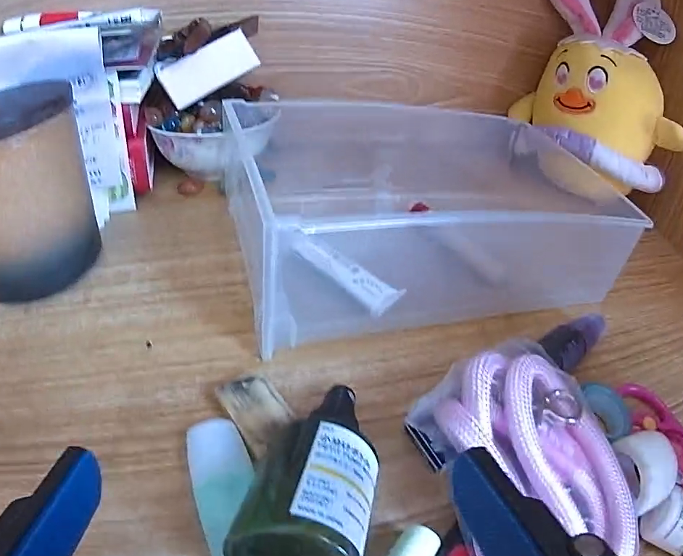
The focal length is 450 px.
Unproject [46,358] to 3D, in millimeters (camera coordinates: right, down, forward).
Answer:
(-152, 39, 192)

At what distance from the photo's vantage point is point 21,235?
0.628 feet

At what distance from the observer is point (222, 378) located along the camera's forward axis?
20.2cm

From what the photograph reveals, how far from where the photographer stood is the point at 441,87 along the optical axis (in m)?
0.446

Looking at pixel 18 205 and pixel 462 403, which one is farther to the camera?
pixel 18 205

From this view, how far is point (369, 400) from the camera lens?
20.5 centimetres

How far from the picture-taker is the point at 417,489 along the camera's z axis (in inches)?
6.71

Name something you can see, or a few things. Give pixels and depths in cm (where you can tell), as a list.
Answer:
- lidded brown mug [14,191]: 17.7 cm
- dark green bottle [305,512]: 10.8 cm
- clear plastic bin [435,235]
- yellow chick plush [596,113]: 35.9 cm
- small white tube [349,279]: 20.1 cm

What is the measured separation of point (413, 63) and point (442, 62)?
3.5 cm

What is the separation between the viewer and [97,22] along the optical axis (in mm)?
223

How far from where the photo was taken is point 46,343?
19.9cm

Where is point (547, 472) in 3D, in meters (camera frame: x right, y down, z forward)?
(0.084, 0.072, 0.150)

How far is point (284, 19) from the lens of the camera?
14.02 inches

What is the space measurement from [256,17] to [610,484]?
37.7cm

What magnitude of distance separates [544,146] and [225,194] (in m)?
0.265

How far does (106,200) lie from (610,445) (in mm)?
349

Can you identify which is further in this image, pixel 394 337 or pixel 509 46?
pixel 509 46

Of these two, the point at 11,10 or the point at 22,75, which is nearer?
the point at 22,75
